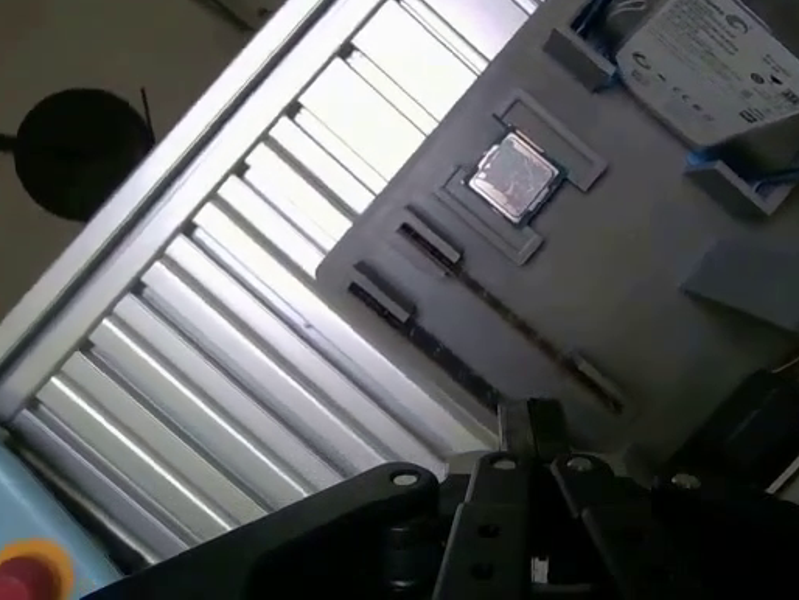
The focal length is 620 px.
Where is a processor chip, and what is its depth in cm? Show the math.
Position in the image: (513, 179)
Opposite edges: (487, 154), (543, 203)
Apparent size = √((543 − 487)² + (203 − 154)²) = 74 px
Actual size ≈ 3.5 cm
Distance = focal length × actual size / apparent size = 620 × 3.5 / 74 = 29.3 cm
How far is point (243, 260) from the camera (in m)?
0.309
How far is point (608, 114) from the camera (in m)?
0.301
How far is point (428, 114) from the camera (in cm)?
30.7
